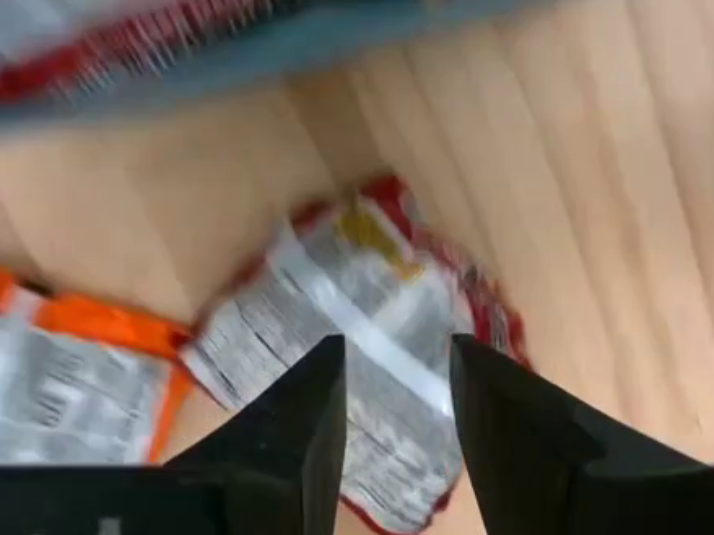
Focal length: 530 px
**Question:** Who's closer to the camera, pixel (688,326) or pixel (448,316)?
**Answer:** Pixel (448,316).

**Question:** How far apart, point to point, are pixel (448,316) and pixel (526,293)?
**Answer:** 4.1 cm.

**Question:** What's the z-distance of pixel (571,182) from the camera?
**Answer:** 21.8 cm.

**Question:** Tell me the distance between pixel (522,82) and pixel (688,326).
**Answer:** 13.3 cm.

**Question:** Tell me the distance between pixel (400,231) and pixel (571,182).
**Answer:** 7.7 cm.

